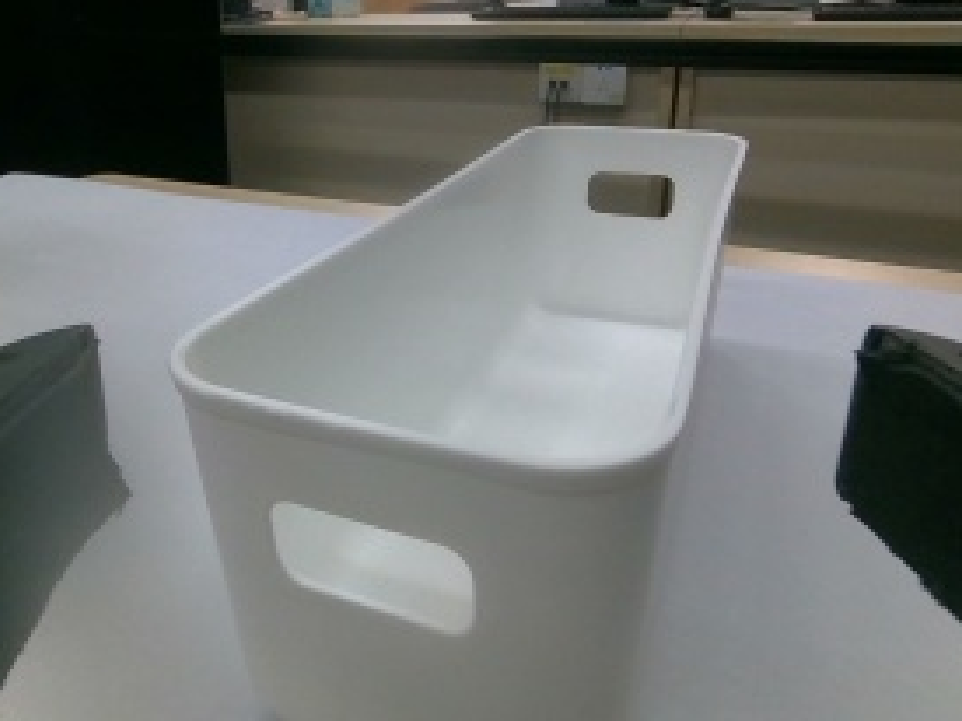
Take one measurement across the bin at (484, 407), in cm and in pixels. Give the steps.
Real size ≈ 9.0 cm
Opposite edges: (187, 423), (687, 423)
Size in the image = 687 − 187 = 500 px
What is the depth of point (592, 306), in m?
0.384
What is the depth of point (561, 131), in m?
0.361
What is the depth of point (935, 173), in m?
1.334
